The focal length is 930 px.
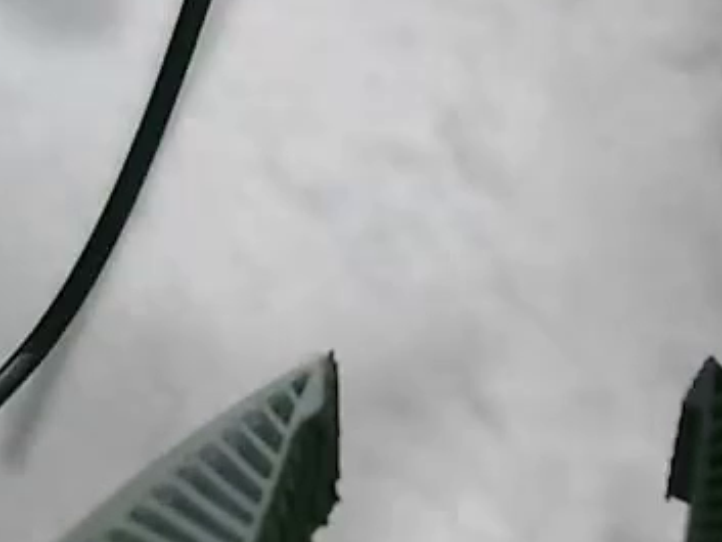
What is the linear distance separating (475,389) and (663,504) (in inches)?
1.48

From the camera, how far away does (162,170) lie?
16.0 cm

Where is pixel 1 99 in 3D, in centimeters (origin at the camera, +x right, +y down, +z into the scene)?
(-6.2, -3.0, 16.0)

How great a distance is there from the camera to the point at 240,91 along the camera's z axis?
0.15 m

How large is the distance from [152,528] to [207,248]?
73mm

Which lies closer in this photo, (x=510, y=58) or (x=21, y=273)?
(x=510, y=58)

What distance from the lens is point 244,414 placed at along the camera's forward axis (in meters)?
0.11

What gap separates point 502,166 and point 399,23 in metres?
0.03

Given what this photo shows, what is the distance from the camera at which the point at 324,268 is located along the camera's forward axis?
0.16 metres

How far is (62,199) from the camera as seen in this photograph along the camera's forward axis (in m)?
0.17

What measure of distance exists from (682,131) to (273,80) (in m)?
0.07

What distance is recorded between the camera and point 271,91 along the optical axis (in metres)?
0.15

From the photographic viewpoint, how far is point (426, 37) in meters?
0.15

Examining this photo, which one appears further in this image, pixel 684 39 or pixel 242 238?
pixel 242 238

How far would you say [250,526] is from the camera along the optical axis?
99mm

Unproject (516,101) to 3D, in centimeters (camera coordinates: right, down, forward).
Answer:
(2.5, -2.7, 14.7)

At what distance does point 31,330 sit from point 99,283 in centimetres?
1.7

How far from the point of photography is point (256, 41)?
0.15 meters

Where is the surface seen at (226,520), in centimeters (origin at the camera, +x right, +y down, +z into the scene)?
(-1.4, 2.6, 9.9)
